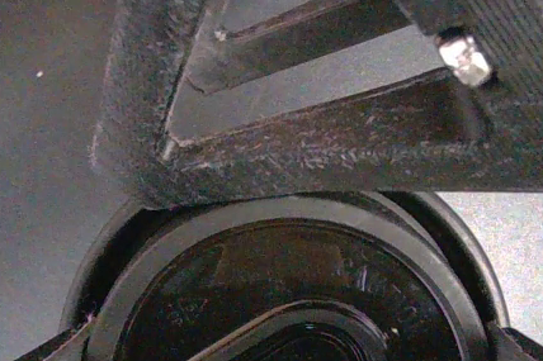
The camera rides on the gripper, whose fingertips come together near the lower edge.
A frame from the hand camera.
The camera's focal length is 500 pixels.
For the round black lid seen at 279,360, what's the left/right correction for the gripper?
In the left-right direction, the round black lid seen at 279,360 is displaced from the claw by 0.003 m left.

